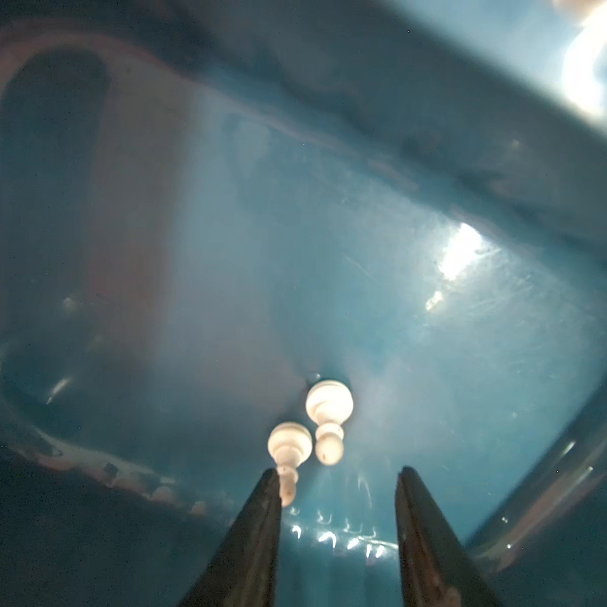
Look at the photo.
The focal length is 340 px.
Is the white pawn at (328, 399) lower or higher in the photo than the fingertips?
Higher.
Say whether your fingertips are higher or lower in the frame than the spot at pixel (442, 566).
Higher.
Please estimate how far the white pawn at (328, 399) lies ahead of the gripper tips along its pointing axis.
2.6 centimeters.
